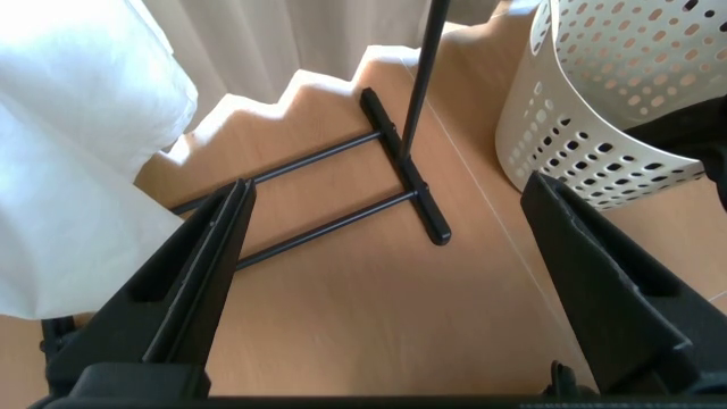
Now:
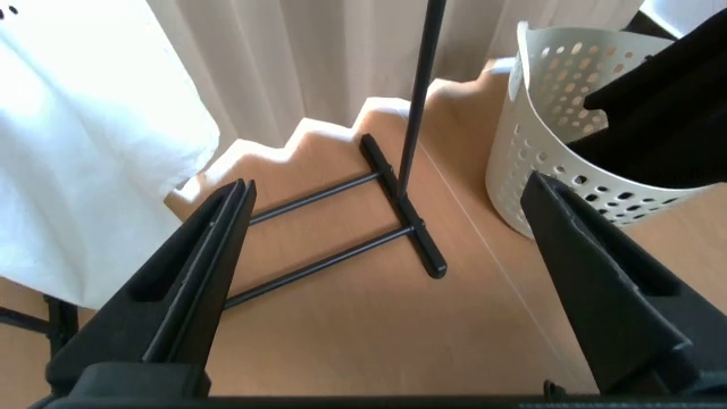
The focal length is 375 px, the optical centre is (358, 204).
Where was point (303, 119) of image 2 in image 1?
[298, 71]
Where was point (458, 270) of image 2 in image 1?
[463, 237]
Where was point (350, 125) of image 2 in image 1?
[349, 78]
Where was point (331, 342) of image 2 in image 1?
[330, 311]
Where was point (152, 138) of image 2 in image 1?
[120, 104]
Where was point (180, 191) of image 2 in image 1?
[166, 153]
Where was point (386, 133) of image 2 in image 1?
[389, 86]
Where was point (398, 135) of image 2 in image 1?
[401, 89]
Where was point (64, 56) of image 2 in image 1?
out of view
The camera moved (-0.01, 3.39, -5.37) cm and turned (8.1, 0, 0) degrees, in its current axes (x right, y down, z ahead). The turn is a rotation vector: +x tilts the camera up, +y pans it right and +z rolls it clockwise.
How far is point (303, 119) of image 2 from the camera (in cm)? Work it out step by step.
Same point in image 1: (298, 71)
Lens distortion: small
Corrected for the turn = (298, 71) rotated by (-8.1, 0, 0) degrees = (300, 128)
Shift in y = 128 − 119 = 9 px, too small to triangulate
Depth by eye ≈ 99.4 cm
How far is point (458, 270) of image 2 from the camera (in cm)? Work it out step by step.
Same point in image 1: (463, 237)
Lens distortion: small
Corrected for the turn = (463, 237) rotated by (-8.1, 0, 0) degrees = (465, 291)
Shift in y = 291 − 270 = 21 px
Pixels from centre = 291 − 204 = 87 px
Depth = (focal length × move down − pixels from centre × move ahead) ÷ shift = (375 × 3.39 − 87 × (-5.37)) ÷ 21 = (1271.25 − (-467.19)) ÷ 21 = 1738.44 ÷ 21 = 82.8 cm
